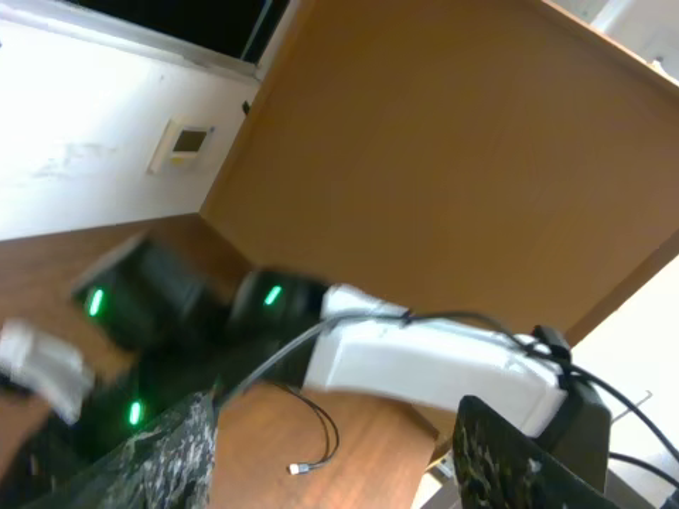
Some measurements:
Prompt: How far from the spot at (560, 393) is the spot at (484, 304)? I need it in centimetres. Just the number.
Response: 63

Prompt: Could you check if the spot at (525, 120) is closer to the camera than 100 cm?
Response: Yes

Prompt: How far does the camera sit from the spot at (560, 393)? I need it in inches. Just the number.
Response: 12

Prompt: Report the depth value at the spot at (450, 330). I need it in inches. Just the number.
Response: 13

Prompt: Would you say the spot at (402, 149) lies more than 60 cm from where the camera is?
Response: Yes

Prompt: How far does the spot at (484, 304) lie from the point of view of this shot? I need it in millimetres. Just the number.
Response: 928

